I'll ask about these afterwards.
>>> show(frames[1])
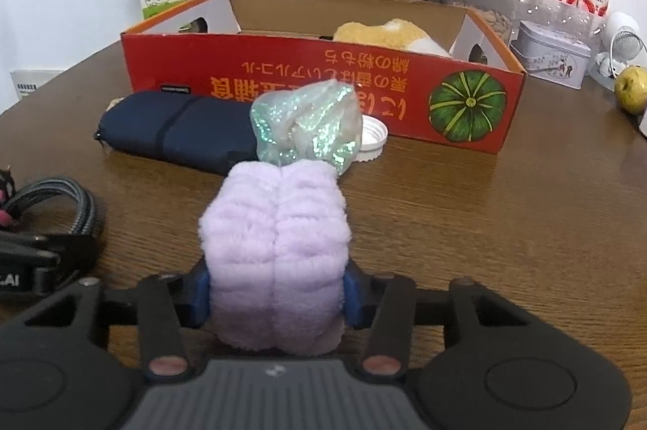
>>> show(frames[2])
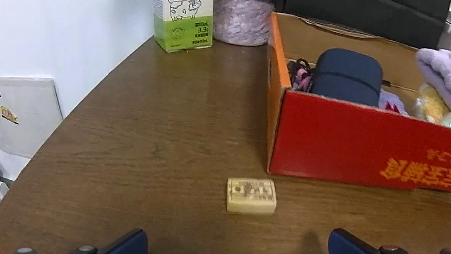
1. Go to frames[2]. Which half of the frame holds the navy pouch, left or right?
Right
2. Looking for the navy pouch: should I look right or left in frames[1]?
Left
